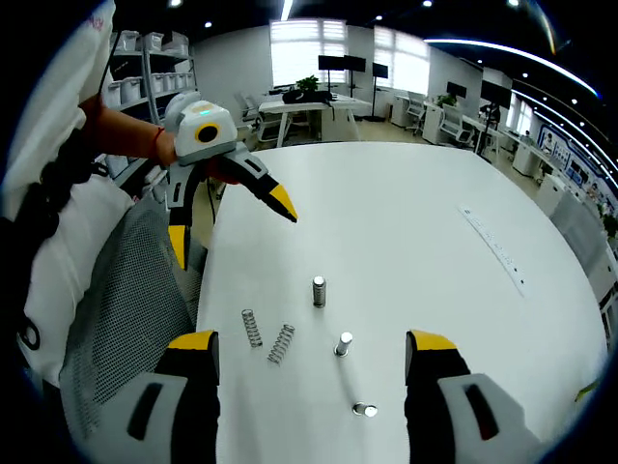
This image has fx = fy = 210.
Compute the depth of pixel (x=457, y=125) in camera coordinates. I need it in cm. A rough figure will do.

~234 centimeters

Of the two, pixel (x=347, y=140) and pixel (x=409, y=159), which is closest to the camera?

Pixel (x=409, y=159)

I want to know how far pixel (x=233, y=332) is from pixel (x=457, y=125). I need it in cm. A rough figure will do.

~383 centimeters

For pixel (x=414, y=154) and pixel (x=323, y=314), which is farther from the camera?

Pixel (x=414, y=154)

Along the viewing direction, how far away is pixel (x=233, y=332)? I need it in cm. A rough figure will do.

~24 centimeters

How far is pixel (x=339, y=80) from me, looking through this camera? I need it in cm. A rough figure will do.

~342 centimeters

